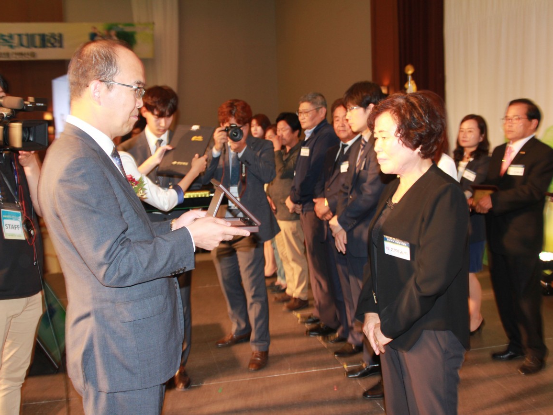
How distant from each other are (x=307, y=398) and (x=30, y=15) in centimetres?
944

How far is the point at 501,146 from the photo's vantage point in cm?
347

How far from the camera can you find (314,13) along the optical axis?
340 inches

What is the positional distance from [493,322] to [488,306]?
0.45m

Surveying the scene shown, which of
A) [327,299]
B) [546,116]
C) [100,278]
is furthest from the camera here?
[546,116]

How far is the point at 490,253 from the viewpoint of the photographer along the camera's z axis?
11.1ft

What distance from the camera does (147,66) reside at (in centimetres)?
973

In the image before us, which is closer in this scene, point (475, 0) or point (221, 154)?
point (221, 154)

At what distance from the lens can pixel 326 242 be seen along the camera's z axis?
3.97m

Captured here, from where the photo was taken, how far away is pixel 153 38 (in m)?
9.60

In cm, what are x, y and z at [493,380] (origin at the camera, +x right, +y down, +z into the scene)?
(137, 109, 300)

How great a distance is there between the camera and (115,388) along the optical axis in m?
1.43

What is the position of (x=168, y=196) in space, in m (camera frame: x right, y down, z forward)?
(-0.56, -0.06, 2.52)

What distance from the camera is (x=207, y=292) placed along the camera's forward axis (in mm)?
5328

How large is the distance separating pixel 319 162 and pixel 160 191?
194cm

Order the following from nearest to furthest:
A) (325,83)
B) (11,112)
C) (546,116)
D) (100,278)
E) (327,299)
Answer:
1. (100,278)
2. (11,112)
3. (327,299)
4. (546,116)
5. (325,83)

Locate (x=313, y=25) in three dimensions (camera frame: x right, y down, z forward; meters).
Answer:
(0.68, -3.32, 8.73)

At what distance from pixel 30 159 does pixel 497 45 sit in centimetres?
504

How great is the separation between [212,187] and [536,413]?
2.36 metres

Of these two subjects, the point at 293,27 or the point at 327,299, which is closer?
the point at 327,299

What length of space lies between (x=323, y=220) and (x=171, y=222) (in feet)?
7.49

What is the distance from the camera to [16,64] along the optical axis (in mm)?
9252

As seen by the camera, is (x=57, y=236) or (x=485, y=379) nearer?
(x=57, y=236)
